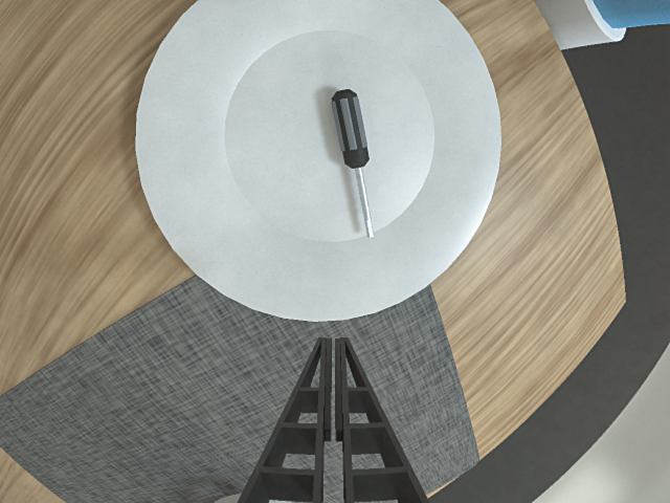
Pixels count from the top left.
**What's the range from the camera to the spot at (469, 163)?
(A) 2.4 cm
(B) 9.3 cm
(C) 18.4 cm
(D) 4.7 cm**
(C) 18.4 cm

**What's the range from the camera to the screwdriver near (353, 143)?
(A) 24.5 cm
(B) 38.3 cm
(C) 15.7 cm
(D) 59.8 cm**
(C) 15.7 cm

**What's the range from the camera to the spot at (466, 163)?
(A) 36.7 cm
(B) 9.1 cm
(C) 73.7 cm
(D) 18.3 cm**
(D) 18.3 cm

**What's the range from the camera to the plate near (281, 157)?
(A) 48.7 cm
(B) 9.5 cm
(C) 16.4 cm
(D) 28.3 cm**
(C) 16.4 cm

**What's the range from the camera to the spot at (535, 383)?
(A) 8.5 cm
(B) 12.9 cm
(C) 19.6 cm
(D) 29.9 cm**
(D) 29.9 cm

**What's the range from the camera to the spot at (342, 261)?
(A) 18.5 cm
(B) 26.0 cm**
(A) 18.5 cm

